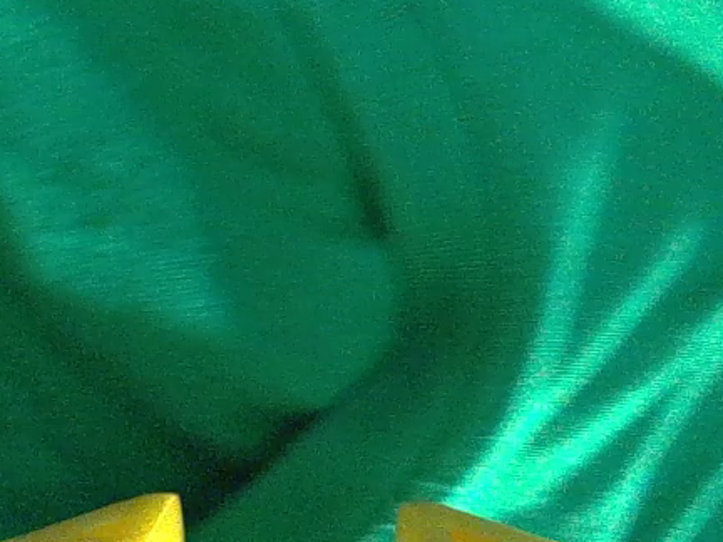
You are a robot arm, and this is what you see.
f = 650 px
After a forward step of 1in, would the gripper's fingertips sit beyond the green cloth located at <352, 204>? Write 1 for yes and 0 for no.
0

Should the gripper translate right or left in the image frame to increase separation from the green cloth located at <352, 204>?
left

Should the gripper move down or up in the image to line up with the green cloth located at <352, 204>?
up

